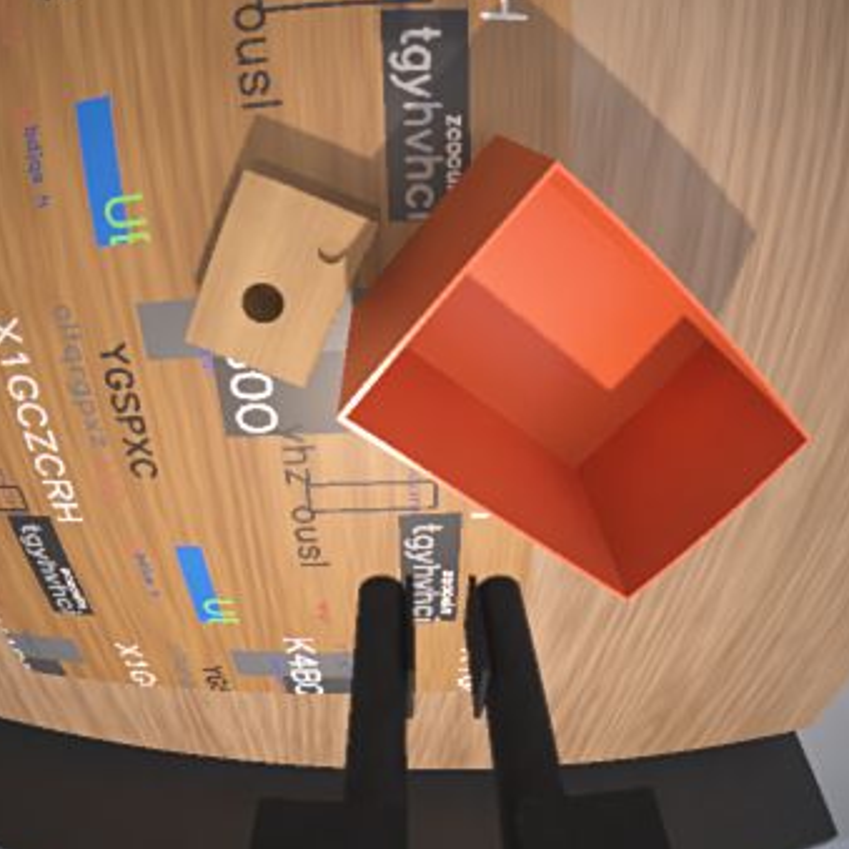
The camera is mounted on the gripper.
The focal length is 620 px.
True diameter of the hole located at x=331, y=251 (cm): 1.1 cm
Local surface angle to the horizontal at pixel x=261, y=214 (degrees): 0°
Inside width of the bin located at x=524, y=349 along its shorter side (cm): 10.5 cm
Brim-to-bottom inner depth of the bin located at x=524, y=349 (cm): 10.1 cm
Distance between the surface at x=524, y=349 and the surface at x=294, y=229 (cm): 13.1 cm
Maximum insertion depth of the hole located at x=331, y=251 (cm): 0.4 cm
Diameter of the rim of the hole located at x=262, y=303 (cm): 1.9 cm
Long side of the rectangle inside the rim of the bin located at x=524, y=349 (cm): 15.4 cm
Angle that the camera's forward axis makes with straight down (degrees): 31°
